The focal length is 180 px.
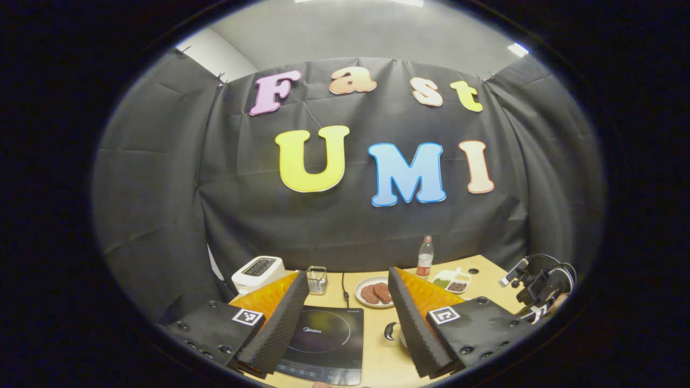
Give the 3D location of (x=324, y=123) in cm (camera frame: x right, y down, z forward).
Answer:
(-9.1, -38.3, 73.5)

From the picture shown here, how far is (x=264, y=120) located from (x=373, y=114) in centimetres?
53.8

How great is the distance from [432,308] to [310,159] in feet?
2.487

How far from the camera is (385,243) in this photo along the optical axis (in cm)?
76.7

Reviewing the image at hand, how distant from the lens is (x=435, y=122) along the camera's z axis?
0.700 meters

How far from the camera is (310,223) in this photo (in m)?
0.757

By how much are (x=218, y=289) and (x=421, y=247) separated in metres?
1.015

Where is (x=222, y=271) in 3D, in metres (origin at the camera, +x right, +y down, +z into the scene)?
(-0.773, 0.552, 0.788)

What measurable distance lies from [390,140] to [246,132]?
723 mm

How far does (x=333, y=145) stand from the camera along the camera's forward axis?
0.729m

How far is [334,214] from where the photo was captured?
2.467 feet

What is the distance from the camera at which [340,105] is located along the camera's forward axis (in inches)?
28.63

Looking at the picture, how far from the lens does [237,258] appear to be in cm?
78.0

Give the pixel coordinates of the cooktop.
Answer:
(326,345)

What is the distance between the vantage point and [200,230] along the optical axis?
2.069 feet
